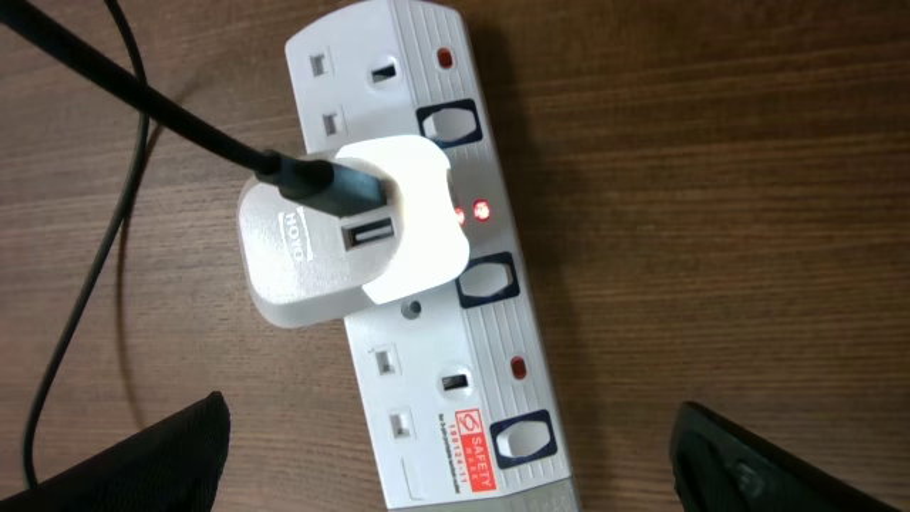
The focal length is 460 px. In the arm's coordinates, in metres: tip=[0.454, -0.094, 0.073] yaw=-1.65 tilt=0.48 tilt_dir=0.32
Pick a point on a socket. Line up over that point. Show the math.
Socket: at (455, 354)
Going straight down, the gripper lands at: (486, 361)
Gap right in the image ≈ -0.009 m
Gap up in the image ≈ 0.002 m
Image right, in the arm's axes = (cos(yaw), sin(yaw)) = (cos(-1.65), sin(-1.65)) = (-0.079, -0.997)
Image up, in the arm's axes = (-sin(yaw), cos(yaw)) = (0.997, -0.079)
Move = gap right * image right + gap up * image up = -0.009 * (-0.079, -0.997) + 0.002 * (0.997, -0.079) = (0.003, 0.009) m
Goal = tip + move = (0.454, -0.094) + (0.003, 0.009) = (0.457, -0.085) m
Distance to move = sqrt(0.003^2 + 0.009^2) = 0.009 m
Already lined up (within 0.02 m)? 0.009 < 0.02, so yes
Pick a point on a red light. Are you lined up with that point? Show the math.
Red light: at (481, 214)
Going straight down, the gripper lands at: (486, 361)
Gap right in the image ≈ -0.002 m
Gap up in the image ≈ 0.050 m
Image right, in the arm's axes = (cos(yaw), sin(yaw)) = (cos(-1.65), sin(-1.65)) = (-0.079, -0.997)
Image up, in the arm's axes = (-sin(yaw), cos(yaw)) = (0.997, -0.079)
Move = gap right * image right + gap up * image up = -0.002 * (-0.079, -0.997) + 0.050 * (0.997, -0.079) = (0.050, -0.002) m
Goal = tip + move = (0.454, -0.094) + (0.050, -0.002) = (0.504, -0.096) m
Distance to move = sqrt(0.050^2 + (-0.002)^2) = 0.050 m
Lined up (within 0.02 m)? 0.050 >= 0.02, so no
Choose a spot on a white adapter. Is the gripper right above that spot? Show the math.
White adapter: at (349, 226)
Going straight down, the gripper lands at: (486, 361)
Gap right in the image ≈ -0.033 m
Gap up in the image ≈ 0.042 m
Image right, in the arm's axes = (cos(yaw), sin(yaw)) = (cos(-1.65), sin(-1.65)) = (-0.079, -0.997)
Image up, in the arm's axes = (-sin(yaw), cos(yaw)) = (0.997, -0.079)
Move = gap right * image right + gap up * image up = -0.033 * (-0.079, -0.997) + 0.042 * (0.997, -0.079) = (0.044, 0.030) m
Goal = tip + move = (0.454, -0.094) + (0.044, 0.030) = (0.498, -0.064) m
Distance to move = sqrt(0.044^2 + 0.030^2) = 0.053 m
Lined up (within 0.02 m)? 0.053 >= 0.02, so no
